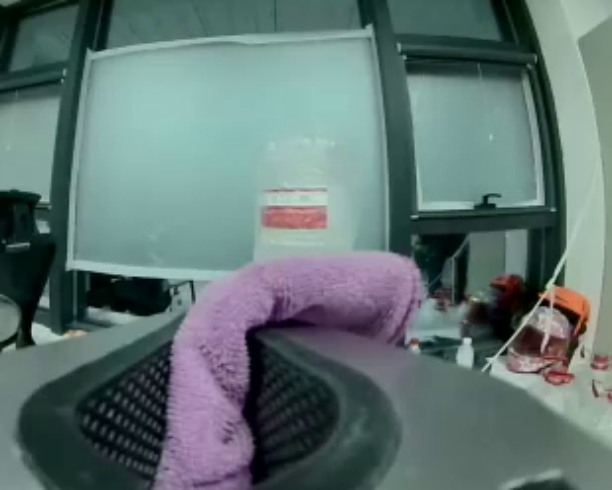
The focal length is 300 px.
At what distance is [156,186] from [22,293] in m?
0.77

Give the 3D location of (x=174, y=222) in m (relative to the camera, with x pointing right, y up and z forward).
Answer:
(-0.619, 0.089, 1.339)

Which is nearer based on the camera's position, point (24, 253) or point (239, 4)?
point (24, 253)

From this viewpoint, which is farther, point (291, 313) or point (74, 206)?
point (74, 206)

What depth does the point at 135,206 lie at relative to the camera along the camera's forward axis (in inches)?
51.43

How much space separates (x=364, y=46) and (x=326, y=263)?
157.5cm

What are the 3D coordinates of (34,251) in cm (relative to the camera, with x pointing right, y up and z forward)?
(-86.4, -7.8, 73.7)

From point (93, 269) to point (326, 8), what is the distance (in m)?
1.90

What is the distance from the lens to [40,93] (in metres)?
1.14

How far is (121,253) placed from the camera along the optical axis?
1339mm

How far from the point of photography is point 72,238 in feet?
4.19

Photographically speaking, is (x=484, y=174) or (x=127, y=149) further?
(x=484, y=174)

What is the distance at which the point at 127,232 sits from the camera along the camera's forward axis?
1.32m

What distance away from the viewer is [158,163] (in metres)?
1.29

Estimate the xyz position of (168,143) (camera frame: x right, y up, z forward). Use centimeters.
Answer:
(-65.4, 47.6, 127.5)

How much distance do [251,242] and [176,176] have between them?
47.8 cm

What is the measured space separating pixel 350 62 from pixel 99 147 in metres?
1.38

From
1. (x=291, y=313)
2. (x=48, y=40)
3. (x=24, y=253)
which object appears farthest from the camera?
(x=48, y=40)

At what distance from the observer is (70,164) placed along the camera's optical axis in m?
1.19

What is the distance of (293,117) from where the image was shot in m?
1.32

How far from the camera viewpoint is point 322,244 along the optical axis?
747mm

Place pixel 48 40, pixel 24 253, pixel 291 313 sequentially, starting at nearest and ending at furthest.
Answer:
pixel 291 313, pixel 24 253, pixel 48 40

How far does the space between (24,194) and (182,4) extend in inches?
54.73
